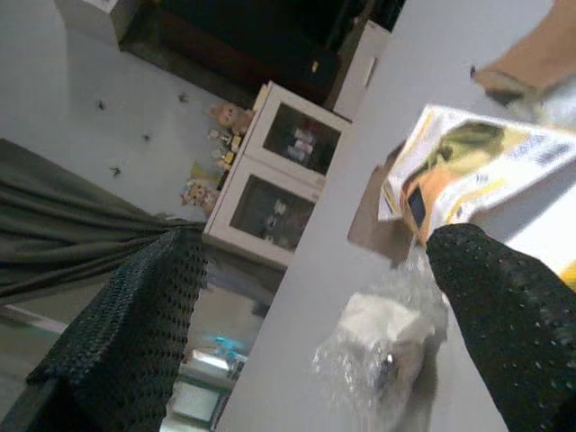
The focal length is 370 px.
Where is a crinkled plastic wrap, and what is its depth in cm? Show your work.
Pixel: (369, 364)
Endpoints: (345, 307), (423, 359)
Apparent size = sqrt((423 - 345)^2 + (359 - 307)^2) = 94 px
Actual size ≈ 7.1 cm
Distance from the camera = focal length * actual size / apparent size = 370 * 7.1 / 94 = 27.9 cm
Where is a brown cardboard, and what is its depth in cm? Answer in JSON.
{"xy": [541, 60], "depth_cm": 24.7}
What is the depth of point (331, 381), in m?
0.258
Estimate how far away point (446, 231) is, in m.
0.093
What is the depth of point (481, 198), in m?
0.198
